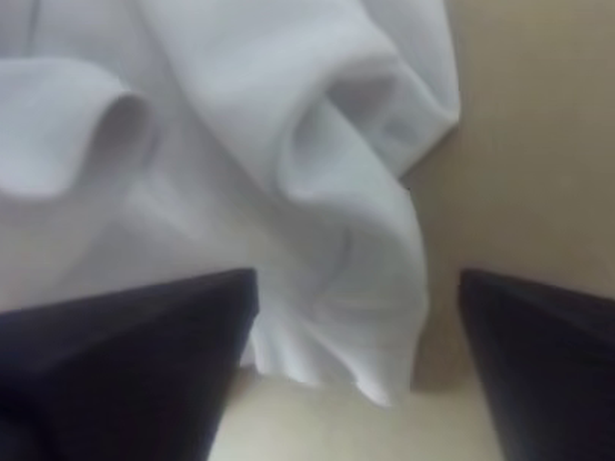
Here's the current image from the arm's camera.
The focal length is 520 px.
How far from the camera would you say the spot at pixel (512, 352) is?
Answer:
7.9 cm
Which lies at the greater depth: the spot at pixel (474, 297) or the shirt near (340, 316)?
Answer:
the shirt near (340, 316)
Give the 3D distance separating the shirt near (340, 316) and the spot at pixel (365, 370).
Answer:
1.7 cm
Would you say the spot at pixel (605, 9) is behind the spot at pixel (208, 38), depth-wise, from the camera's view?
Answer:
yes
